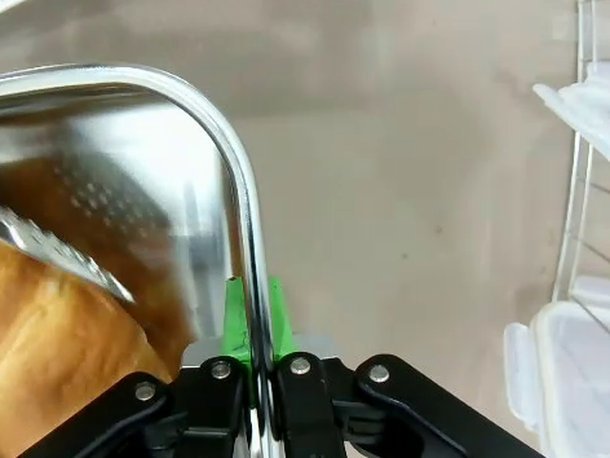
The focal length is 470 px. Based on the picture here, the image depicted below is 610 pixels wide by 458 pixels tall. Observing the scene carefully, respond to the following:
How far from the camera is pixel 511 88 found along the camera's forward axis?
0.253 meters

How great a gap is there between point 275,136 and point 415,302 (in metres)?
0.139

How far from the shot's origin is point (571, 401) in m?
0.222

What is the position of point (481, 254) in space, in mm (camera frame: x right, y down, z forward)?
(114, 17, 289)

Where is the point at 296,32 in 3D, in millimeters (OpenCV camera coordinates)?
(-4, -111, 251)

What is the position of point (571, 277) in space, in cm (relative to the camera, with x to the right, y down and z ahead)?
(18.5, 3.5, 28.9)

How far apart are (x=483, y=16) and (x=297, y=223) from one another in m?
0.168

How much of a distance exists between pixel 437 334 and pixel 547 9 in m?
0.221

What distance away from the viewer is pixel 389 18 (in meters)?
0.245

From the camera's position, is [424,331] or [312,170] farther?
[424,331]

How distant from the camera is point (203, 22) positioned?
0.251 metres

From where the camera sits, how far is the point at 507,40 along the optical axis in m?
0.244

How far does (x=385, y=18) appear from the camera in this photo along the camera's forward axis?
0.804 feet

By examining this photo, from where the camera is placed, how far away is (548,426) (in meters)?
0.204

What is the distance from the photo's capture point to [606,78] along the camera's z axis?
244 millimetres

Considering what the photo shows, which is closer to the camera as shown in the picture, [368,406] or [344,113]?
[368,406]

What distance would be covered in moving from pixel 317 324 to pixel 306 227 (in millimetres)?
69

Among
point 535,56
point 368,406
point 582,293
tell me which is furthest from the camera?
point 582,293

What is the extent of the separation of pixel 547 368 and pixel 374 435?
176mm

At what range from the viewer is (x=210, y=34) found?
0.253 m

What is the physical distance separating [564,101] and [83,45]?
0.988 ft

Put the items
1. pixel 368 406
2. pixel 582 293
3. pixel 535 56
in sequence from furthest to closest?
pixel 582 293
pixel 535 56
pixel 368 406

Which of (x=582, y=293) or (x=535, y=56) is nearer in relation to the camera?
(x=535, y=56)
